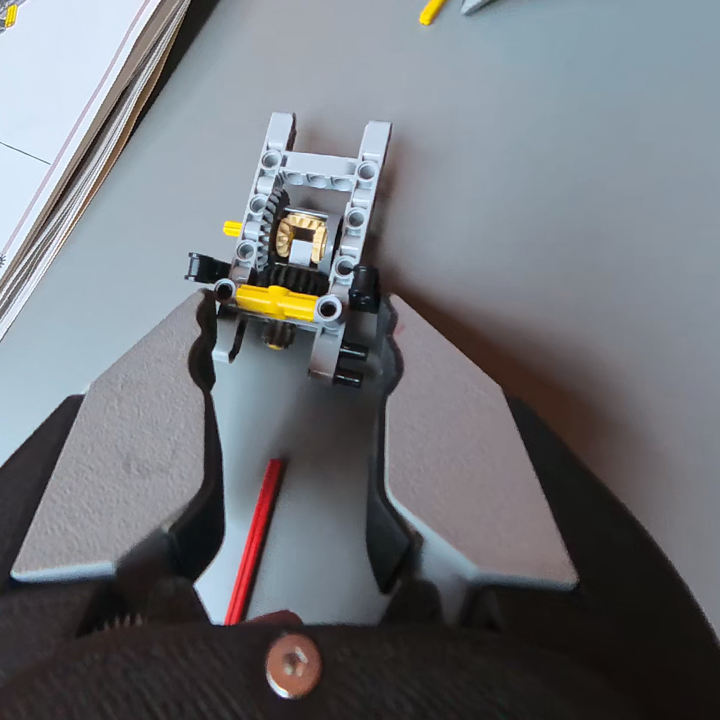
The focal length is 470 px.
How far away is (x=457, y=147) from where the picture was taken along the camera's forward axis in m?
0.169

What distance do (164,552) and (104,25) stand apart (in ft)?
0.665

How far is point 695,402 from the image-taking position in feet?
0.489

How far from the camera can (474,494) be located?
0.252 feet

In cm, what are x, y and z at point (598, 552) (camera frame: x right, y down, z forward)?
(3.2, 2.6, 7.1)

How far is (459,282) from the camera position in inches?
6.22

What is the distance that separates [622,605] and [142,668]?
0.058 m

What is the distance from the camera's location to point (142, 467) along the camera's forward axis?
0.074 m

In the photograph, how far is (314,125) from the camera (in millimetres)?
172

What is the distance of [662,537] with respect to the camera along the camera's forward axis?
0.141 m

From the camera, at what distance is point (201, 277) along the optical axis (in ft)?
0.425

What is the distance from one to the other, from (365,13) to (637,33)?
0.324 ft

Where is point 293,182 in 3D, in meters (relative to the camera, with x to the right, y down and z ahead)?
(-0.023, -0.060, 0.153)

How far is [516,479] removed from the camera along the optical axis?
80mm

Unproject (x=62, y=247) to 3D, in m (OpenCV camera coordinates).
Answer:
(-0.115, -0.043, 0.163)

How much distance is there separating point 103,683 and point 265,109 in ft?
0.602
